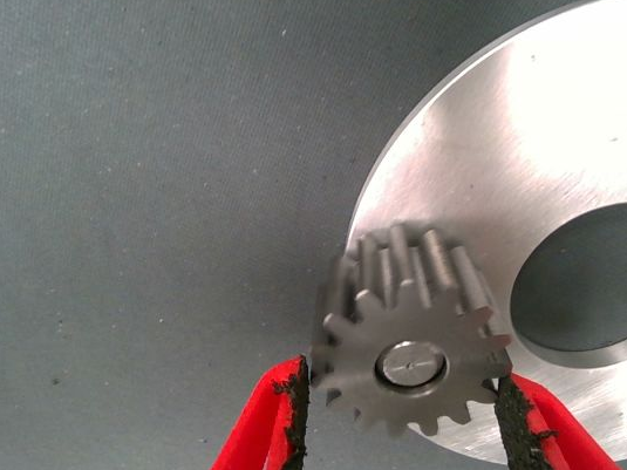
(1) The planetary gear width? Round it.
Solution: Probably around 4 cm.
(2) What's the z-distance of the planetary gear from the camera? Round it.
Solution: Estimated at 9 cm.
